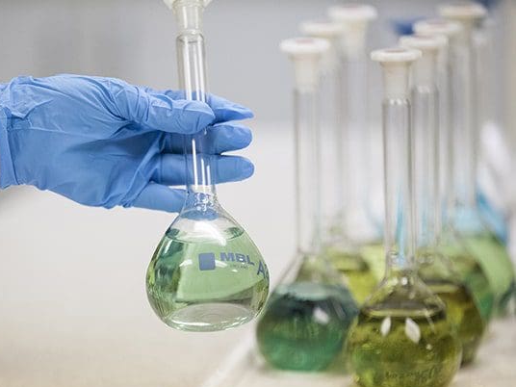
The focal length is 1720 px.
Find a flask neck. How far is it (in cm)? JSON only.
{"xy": [464, 123], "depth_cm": 154.4}
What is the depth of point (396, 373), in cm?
126.4
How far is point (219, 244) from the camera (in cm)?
118.6
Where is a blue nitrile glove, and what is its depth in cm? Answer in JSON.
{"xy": [108, 140], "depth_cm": 129.9}
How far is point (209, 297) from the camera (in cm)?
117.6
